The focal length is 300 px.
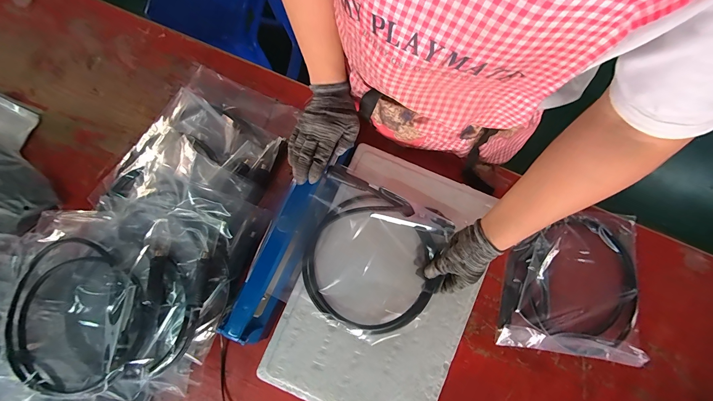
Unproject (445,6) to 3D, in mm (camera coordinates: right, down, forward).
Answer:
(66, -144, 224)

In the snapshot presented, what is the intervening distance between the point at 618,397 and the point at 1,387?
101.4 cm

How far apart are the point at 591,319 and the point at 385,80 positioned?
539mm

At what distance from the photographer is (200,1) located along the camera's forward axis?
857mm

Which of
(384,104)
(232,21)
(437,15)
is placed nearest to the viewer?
(437,15)

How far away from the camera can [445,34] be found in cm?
24.0

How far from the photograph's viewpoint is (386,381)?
0.474 m

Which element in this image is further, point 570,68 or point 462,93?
point 462,93

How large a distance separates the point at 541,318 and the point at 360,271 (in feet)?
1.079

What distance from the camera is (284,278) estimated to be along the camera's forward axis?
0.504 metres

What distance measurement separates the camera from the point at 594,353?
1.675 feet

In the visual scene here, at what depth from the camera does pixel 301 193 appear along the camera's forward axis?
465mm

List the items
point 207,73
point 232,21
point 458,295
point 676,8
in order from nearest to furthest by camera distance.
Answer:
point 676,8, point 458,295, point 207,73, point 232,21

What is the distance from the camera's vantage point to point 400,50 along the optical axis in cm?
27.1

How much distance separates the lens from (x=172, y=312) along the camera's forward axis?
1.593 feet

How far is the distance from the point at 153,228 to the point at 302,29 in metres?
0.391

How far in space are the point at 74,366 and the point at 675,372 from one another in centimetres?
99.6

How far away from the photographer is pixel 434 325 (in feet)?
1.603

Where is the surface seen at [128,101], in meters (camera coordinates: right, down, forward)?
(-0.461, -0.200, 0.609)

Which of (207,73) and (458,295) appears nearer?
(458,295)

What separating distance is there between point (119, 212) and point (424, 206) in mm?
528

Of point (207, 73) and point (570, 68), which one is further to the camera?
point (207, 73)

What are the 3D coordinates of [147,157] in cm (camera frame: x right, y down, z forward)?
(-39.4, -8.2, 56.9)
